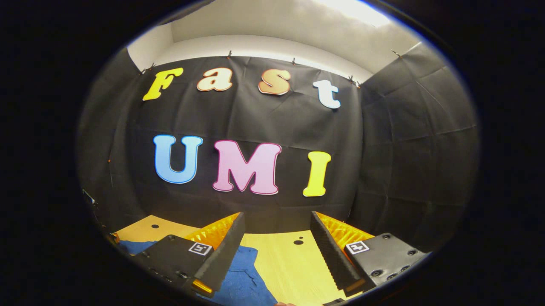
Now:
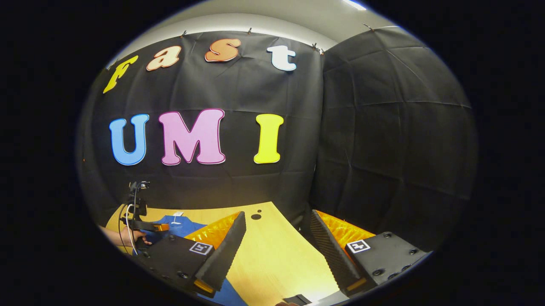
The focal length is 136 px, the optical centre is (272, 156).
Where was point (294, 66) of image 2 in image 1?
[338, 103]
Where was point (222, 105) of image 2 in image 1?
[278, 140]
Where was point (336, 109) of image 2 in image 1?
[375, 145]
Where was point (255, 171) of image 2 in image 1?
[302, 203]
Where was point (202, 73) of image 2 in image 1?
[257, 105]
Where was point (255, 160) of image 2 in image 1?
[304, 193]
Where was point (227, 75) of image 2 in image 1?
[281, 110]
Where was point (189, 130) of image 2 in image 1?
[246, 161]
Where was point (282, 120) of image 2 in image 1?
[329, 158]
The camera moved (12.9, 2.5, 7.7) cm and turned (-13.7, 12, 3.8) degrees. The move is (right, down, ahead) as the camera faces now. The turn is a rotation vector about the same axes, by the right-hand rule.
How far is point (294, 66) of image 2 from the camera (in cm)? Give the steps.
Match in image 1: (338, 103)
Lens distortion: too large to triangulate
Depth ≈ 74.9 cm
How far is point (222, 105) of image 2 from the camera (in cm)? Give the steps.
Match in image 1: (278, 140)
Lens distortion: too large to triangulate
Depth ≈ 62.8 cm
